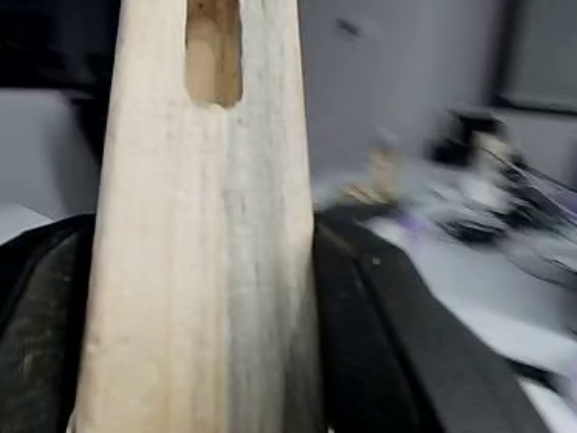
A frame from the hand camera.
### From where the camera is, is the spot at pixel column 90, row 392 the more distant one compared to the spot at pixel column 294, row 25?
No

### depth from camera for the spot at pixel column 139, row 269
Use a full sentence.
The spot at pixel column 139, row 269 lies at roughly 73 mm from the camera.

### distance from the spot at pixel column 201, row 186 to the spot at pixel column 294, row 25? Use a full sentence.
The spot at pixel column 294, row 25 lies at a distance from the spot at pixel column 201, row 186 of about 41 mm.

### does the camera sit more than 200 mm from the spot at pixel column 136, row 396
No

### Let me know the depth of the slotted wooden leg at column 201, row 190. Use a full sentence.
From where the picture was taken, the slotted wooden leg at column 201, row 190 is about 81 mm away.

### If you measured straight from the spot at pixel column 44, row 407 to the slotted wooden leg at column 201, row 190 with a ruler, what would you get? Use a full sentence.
The straight-line distance between the spot at pixel column 44, row 407 and the slotted wooden leg at column 201, row 190 is 41 mm.

